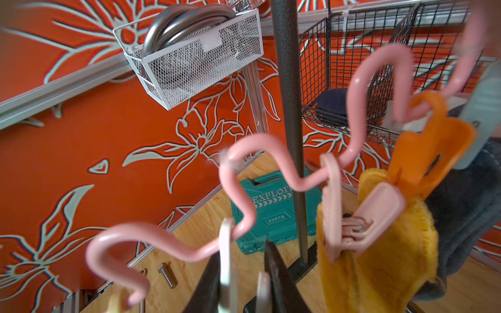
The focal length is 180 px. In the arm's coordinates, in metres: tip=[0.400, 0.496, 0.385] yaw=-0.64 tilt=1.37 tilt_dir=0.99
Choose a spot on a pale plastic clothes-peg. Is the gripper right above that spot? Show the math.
Pale plastic clothes-peg: at (226, 258)
Going straight down, the gripper lands at: (246, 252)
Gap right in the picture ≈ -0.004 m
Gap up in the picture ≈ -0.009 m
Picture right, in the arm's axes = (cos(yaw), sin(yaw)) = (cos(-0.64), sin(-0.64)) = (0.802, -0.597)
Picture up, in the arm's axes = (-sin(yaw), cos(yaw)) = (0.597, 0.802)
Move = gap right × picture right + gap up × picture up = -0.004 × (0.802, -0.597) + (-0.009) × (0.597, 0.802) = (-0.009, -0.005) m
Target = tip + move = (0.400, 0.496) + (-0.009, -0.005) = (0.391, 0.491) m
Length of the move = √((-0.009)² + (-0.005)²) = 0.010 m
Lined up (within 0.02 m)? 0.010 < 0.02, so yes
